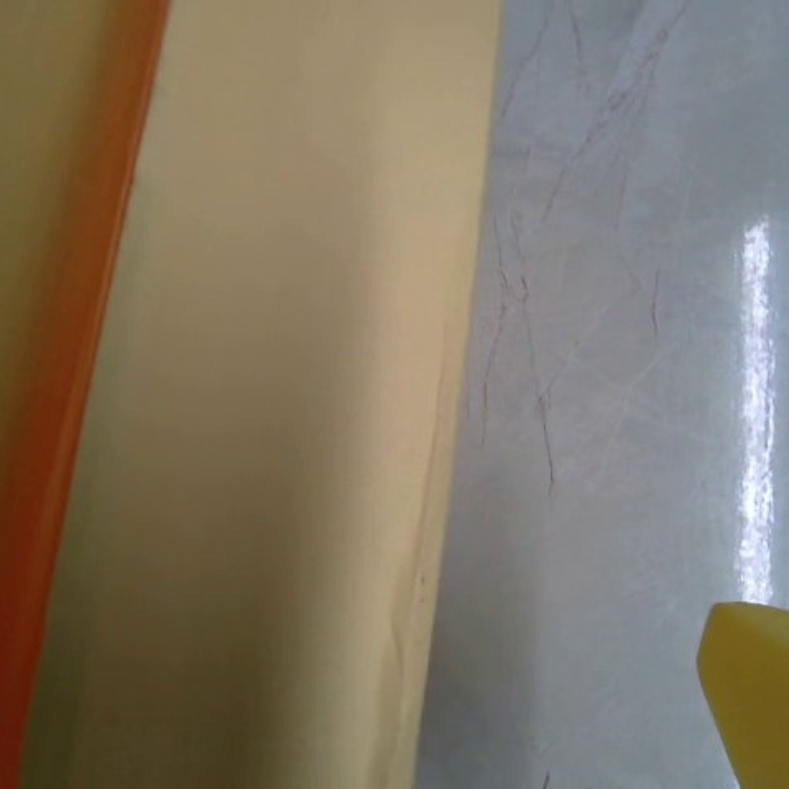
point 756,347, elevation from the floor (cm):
0.0
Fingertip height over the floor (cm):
7.6
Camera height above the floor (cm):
17.3
